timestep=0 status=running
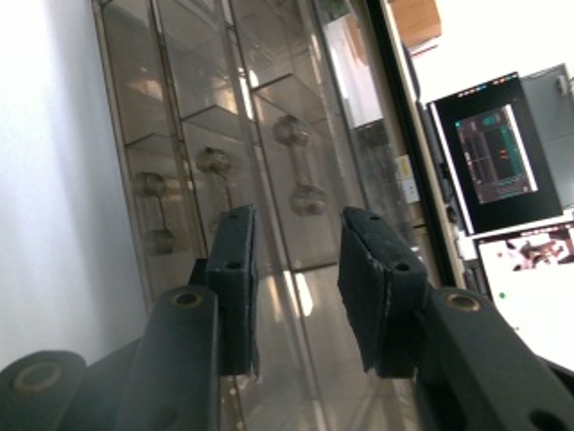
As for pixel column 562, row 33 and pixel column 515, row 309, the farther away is pixel column 562, row 33.
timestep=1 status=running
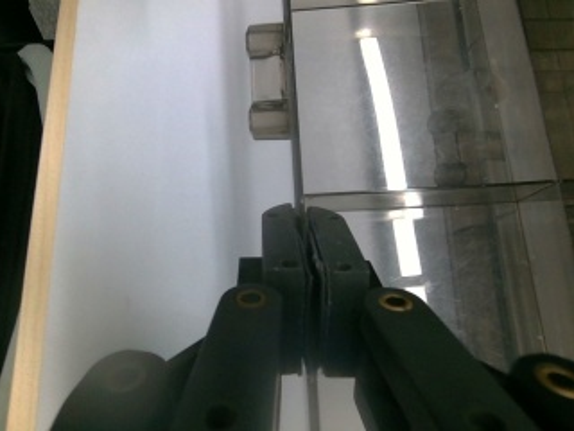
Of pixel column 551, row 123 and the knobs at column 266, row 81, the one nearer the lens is the knobs at column 266, row 81.
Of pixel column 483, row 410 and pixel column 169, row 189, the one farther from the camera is pixel column 169, row 189.
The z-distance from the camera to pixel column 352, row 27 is 21 cm.
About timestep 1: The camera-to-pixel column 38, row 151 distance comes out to 29 cm.
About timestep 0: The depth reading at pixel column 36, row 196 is 14 cm.
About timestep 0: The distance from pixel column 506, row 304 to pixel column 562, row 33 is 279 cm.
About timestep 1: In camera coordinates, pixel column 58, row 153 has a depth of 19 cm.
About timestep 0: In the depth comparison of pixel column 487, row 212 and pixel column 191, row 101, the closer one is pixel column 191, row 101.
